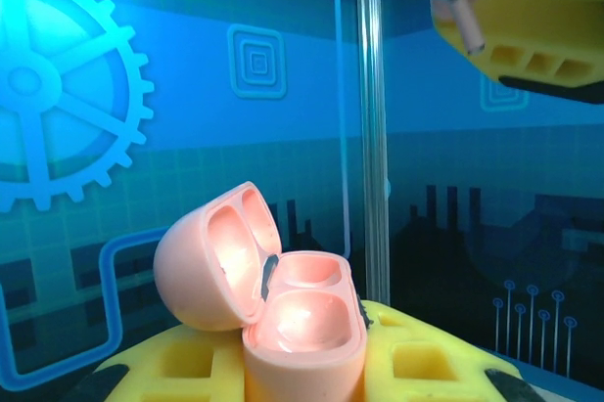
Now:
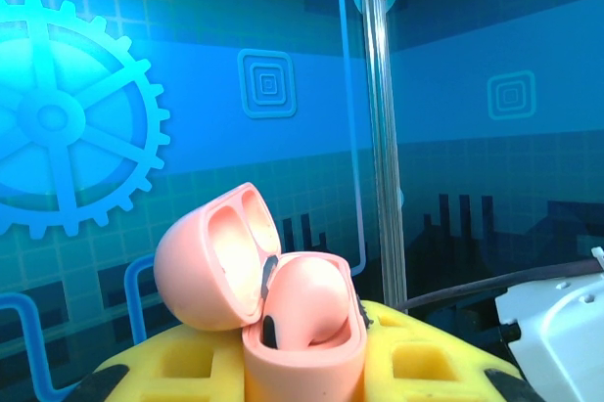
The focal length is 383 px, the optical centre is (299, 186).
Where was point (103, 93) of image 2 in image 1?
[82, 59]
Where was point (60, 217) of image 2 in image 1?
[30, 190]
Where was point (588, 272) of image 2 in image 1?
moved
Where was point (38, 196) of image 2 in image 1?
[6, 165]
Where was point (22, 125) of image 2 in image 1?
out of view
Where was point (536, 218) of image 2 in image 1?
[523, 211]
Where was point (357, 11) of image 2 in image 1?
out of view
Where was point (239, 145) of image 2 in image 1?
[226, 124]
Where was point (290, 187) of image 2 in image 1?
[277, 171]
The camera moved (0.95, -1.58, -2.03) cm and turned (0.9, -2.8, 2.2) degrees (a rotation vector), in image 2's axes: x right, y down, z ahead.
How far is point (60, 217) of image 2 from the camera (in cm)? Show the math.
Same point in image 1: (30, 190)
Lens distortion: small
Corrected for the turn = (30, 190) rotated by (-0.9, 2.8, -2.2) degrees = (57, 205)
Shift in y = 205 - 217 = -12 px
Pixels from centre = 205 - 186 = 19 px
Depth = (focal length * move down - pixels from centre * move ahead) / shift = (383 * (-1.58) - 19 * (-2.03)) / (-12) = (-605.14 - (-38.57)) / (-12) = -566.57 / (-12) = 47.2 cm
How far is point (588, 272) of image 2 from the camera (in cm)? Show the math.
Same point in image 1: it moved, so can't triangulate
Depth ~ 20.3 cm
